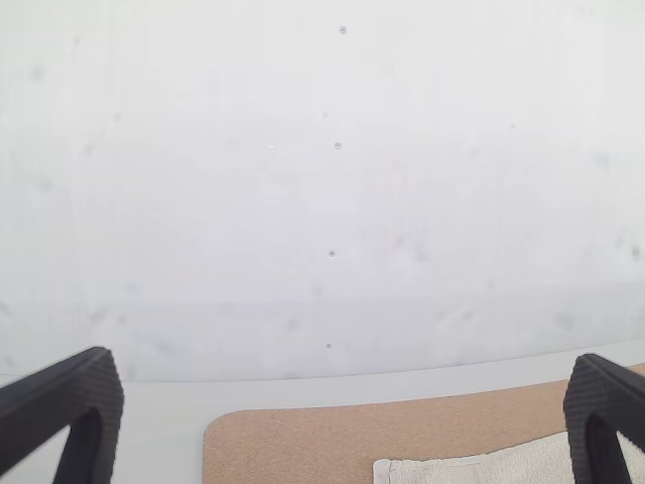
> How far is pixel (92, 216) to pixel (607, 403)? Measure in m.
0.728 m.
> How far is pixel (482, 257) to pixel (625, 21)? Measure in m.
0.453 m.
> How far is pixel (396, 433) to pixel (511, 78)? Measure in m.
0.509 m.
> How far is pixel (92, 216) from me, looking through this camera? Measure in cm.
68.7 cm.
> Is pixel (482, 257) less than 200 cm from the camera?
Yes.
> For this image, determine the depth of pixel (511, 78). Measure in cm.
70.7 cm.
